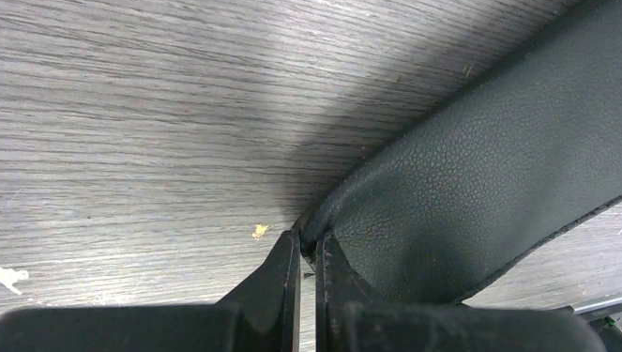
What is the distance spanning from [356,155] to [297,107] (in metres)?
0.037

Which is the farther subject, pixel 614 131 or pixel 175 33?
pixel 614 131

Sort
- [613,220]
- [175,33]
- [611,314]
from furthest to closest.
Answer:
[611,314]
[613,220]
[175,33]

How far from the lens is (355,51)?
0.142 m

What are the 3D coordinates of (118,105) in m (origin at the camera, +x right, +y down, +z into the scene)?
(-0.056, -0.021, 0.119)

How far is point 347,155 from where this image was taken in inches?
6.52

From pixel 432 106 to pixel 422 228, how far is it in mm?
51

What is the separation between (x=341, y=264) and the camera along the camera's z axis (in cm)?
10.6

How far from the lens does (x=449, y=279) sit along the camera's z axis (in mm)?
181

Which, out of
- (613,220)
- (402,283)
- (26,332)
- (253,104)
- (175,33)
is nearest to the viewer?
(26,332)

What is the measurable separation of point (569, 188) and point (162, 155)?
182 mm

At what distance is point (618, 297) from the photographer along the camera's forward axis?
0.458m

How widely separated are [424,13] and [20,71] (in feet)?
0.413

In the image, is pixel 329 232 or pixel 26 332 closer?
pixel 26 332

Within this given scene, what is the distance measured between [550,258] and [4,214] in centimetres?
34.3

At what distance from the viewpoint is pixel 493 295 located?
0.305 meters

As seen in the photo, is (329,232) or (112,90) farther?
(329,232)

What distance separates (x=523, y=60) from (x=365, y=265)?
0.100 meters

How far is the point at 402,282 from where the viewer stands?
0.174 meters

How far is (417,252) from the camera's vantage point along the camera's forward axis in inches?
6.60

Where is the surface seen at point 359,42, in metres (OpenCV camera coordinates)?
(0.017, -0.046, 0.141)

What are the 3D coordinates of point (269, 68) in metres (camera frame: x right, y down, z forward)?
(-0.013, -0.035, 0.132)

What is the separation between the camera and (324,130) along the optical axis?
0.508 ft
